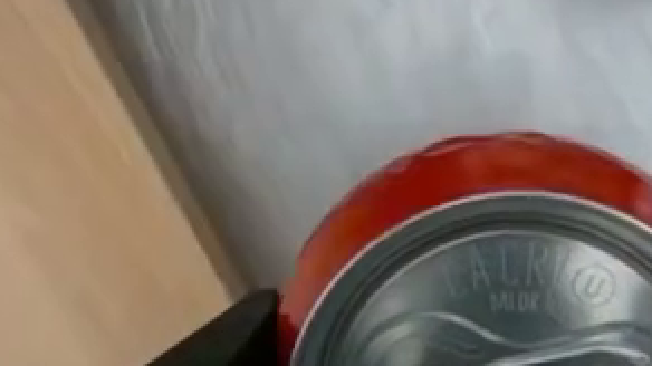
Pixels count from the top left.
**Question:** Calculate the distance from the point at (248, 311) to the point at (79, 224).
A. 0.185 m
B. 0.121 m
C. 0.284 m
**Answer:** B.

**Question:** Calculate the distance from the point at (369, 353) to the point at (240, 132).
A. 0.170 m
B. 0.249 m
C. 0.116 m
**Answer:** A.

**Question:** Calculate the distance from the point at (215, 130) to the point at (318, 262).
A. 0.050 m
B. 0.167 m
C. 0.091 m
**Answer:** B.

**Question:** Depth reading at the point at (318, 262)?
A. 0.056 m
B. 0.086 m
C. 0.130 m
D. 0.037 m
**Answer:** B.

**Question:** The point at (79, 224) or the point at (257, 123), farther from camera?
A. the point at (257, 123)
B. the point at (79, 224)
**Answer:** A.

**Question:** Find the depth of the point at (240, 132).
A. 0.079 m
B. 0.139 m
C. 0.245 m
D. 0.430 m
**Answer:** C.

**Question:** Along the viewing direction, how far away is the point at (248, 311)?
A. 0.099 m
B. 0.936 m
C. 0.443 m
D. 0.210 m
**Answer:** A.

